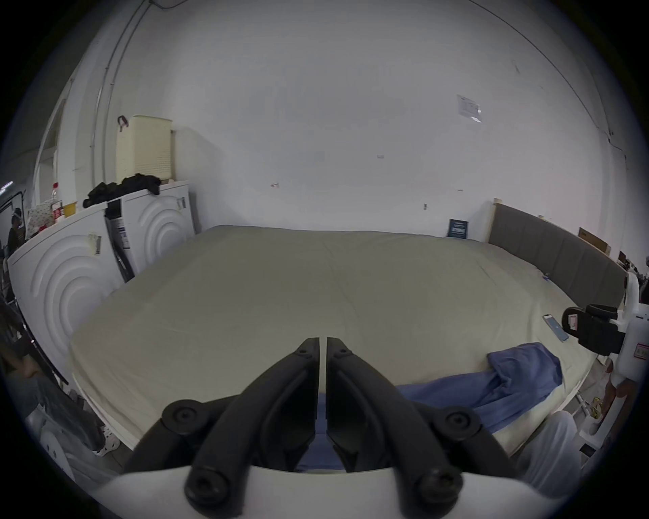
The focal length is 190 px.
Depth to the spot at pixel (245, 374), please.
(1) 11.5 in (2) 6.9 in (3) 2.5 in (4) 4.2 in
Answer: 1
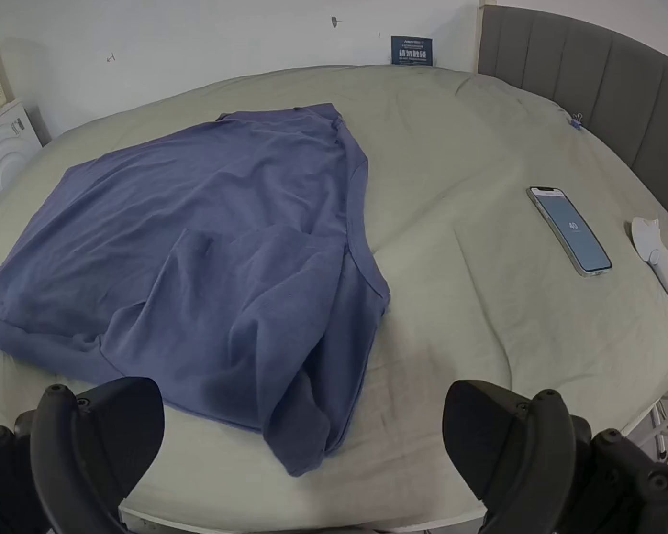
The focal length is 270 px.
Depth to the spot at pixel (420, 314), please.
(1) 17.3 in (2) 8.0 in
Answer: 2
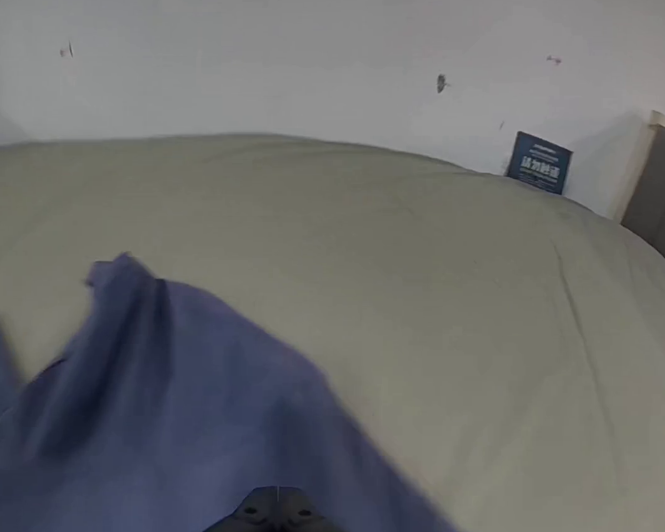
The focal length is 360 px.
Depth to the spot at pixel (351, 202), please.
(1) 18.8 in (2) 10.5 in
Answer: 1
